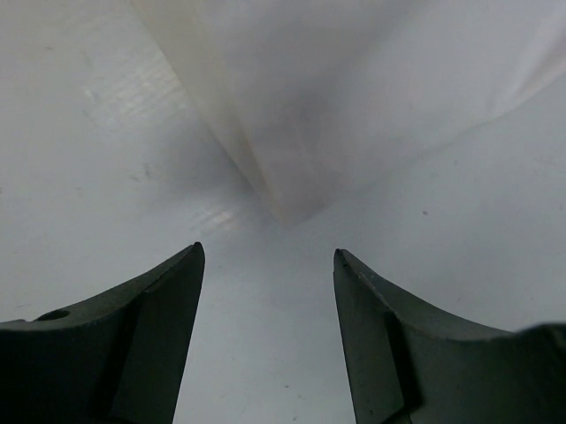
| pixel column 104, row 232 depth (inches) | 7.7 |
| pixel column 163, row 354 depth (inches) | 4.0 |
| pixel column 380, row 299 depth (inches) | 3.5 |
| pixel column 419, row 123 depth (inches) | 7.5 |
